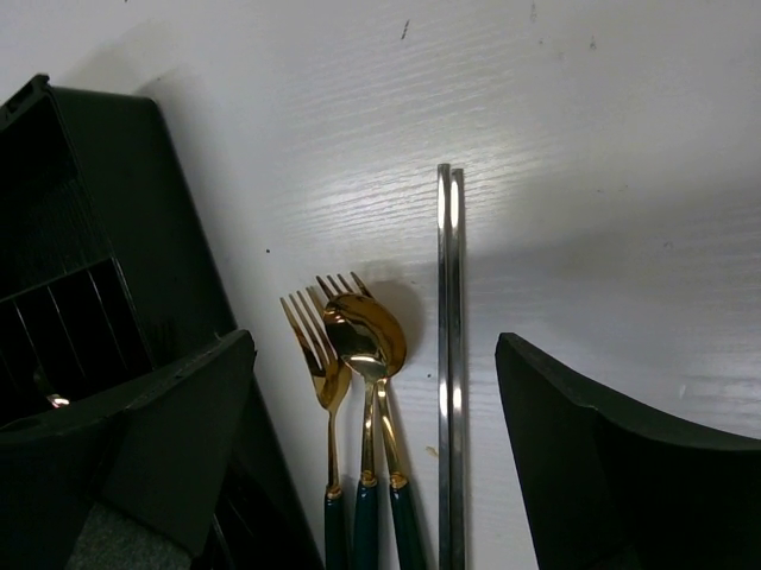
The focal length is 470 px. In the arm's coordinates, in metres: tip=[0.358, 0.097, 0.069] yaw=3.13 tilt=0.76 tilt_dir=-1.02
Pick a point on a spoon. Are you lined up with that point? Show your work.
Spoon: at (365, 335)
Going straight down, the gripper lands at: (436, 299)
Error right in the image ≈ -0.021 m
Error up in the image ≈ -0.012 m
Image right, in the arm's axes = (cos(yaw), sin(yaw)) = (cos(3.13), sin(3.13)) = (-1.000, 0.012)
Image up, in the arm's axes = (-sin(yaw), cos(yaw)) = (-0.012, -1.000)
Move = error right × image right + error up × image up = -0.021 × (-1.000, 0.012) + (-0.012) × (-0.012, -1.000) = (0.021, 0.012) m
Target = tip + move = (0.358, 0.097) + (0.021, 0.012) = (0.379, 0.109) m
Distance to move = √(0.021² + 0.012²) = 0.024 m
Lined up (within 0.02 m)? 0.024 ≥ 0.02, so no
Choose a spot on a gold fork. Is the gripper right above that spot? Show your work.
Gold fork: at (331, 374)
Going straight down, the gripper lands at: (436, 299)
Error right in the image ≈ -0.047 m
Error up in the image ≈ -0.040 m
Image right, in the arm's axes = (cos(yaw), sin(yaw)) = (cos(3.13), sin(3.13)) = (-1.000, 0.012)
Image up, in the arm's axes = (-sin(yaw), cos(yaw)) = (-0.012, -1.000)
Move = error right × image right + error up × image up = -0.047 × (-1.000, 0.012) + (-0.040) × (-0.012, -1.000) = (0.047, 0.039) m
Target = tip + move = (0.358, 0.097) + (0.047, 0.039) = (0.405, 0.136) m
Distance to move = √(0.047² + 0.039²) = 0.061 m
Lined up (within 0.02 m)? 0.061 ≥ 0.02, so no
